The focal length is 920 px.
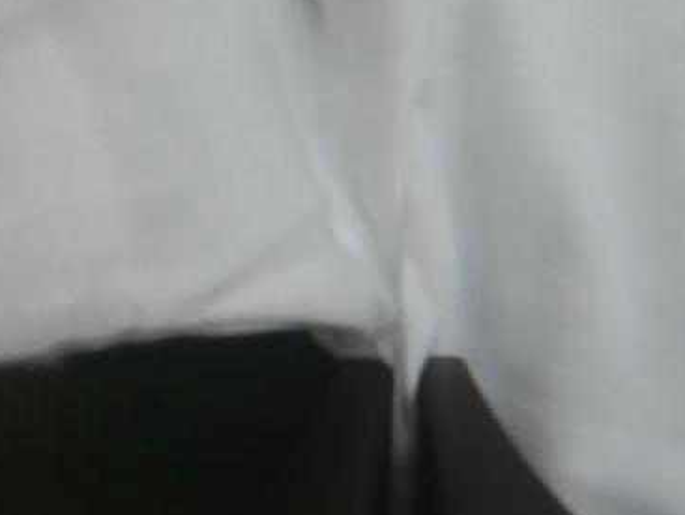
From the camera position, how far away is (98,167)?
115 millimetres

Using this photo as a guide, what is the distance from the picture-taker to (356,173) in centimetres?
12.0

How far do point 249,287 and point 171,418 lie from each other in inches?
0.75

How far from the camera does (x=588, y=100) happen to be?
11.8 centimetres

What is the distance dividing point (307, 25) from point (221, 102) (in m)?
0.015

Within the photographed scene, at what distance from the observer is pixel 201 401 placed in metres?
0.118

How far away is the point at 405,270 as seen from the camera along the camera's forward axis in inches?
4.70

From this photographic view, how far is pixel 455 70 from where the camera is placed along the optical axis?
0.117 metres

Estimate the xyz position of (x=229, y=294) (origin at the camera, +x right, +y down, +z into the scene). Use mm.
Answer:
(-14, 4, 115)

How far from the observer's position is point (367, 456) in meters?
0.093

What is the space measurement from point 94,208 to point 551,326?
0.059 meters

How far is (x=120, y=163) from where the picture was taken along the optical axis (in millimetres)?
115

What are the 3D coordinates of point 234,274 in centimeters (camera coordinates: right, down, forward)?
(-1.3, 0.2, 11.5)

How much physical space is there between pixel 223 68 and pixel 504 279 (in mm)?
45

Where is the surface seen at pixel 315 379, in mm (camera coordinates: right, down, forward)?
(-3, 15, 119)

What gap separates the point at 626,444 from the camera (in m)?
0.121

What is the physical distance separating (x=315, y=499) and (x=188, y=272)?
0.039 metres
